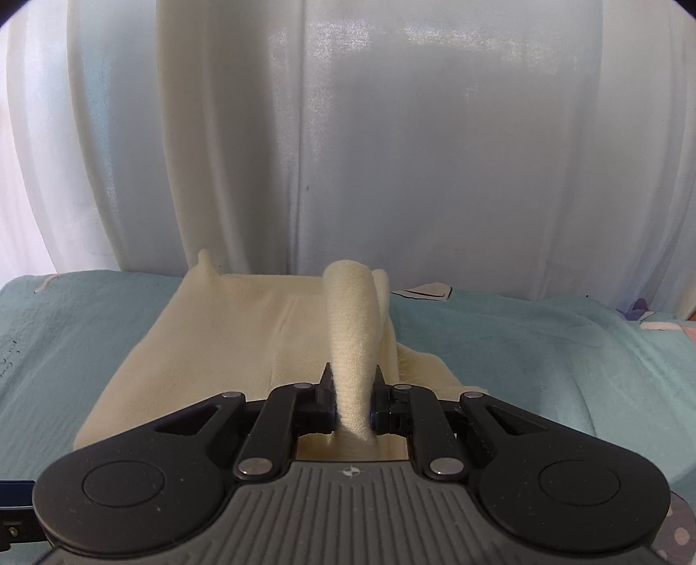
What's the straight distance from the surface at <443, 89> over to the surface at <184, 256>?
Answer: About 376 mm
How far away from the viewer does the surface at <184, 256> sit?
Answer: About 393 mm
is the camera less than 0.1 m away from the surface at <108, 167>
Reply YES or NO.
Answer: NO
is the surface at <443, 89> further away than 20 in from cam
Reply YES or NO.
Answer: NO
